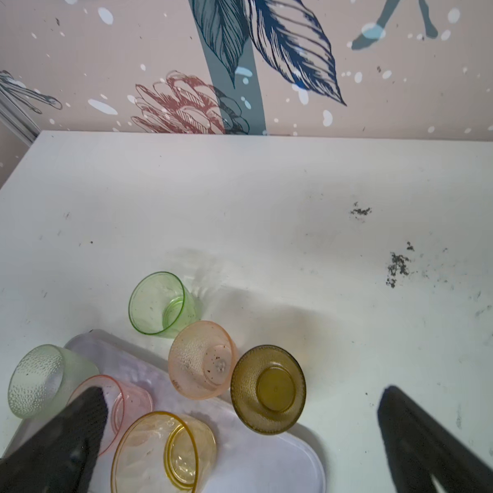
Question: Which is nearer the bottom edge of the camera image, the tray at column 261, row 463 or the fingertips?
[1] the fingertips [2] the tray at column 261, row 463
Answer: [2]

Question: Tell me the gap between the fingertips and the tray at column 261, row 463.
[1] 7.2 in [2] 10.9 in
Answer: [2]

